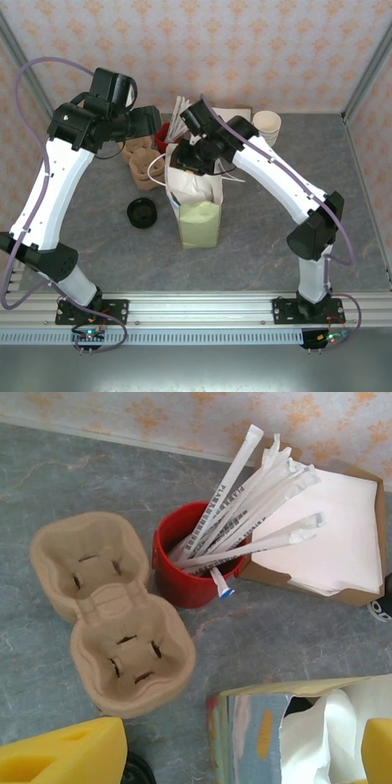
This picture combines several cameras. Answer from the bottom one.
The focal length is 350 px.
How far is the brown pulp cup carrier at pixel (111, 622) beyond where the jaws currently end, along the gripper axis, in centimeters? around 22.9 centimeters
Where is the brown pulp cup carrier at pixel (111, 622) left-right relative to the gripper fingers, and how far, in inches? left 5.1 inches
